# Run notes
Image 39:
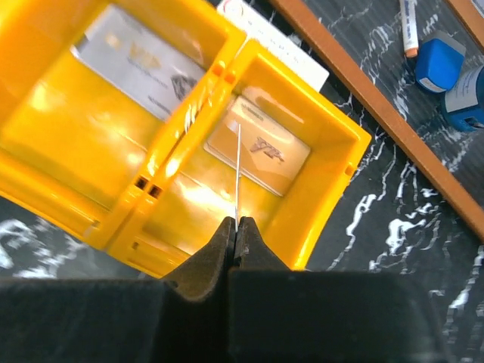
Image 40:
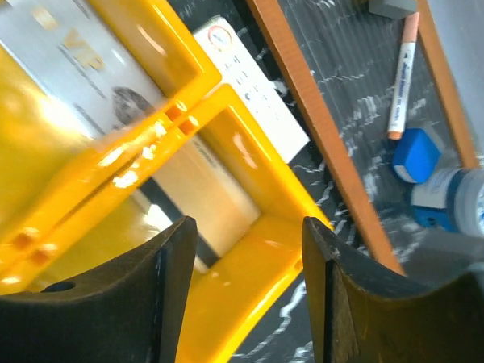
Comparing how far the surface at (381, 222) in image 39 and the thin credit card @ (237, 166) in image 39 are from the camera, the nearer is the thin credit card @ (237, 166) in image 39.
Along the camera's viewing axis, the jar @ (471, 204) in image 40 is 29 centimetres out.
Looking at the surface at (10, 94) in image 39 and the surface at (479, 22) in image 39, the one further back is the surface at (479, 22) in image 39.
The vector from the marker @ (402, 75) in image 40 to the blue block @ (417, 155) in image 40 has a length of 8 centimetres.
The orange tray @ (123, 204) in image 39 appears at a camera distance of 21 centimetres.
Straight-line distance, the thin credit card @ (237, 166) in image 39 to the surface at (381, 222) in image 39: 17 centimetres.
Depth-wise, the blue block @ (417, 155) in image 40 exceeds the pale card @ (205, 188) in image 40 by 6 centimetres.
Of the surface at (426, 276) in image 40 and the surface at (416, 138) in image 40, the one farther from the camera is the surface at (426, 276) in image 40.
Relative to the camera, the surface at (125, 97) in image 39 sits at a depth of 27 centimetres.
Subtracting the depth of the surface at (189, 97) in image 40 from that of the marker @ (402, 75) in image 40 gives 14 centimetres.
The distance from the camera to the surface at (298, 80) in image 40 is 27 centimetres.
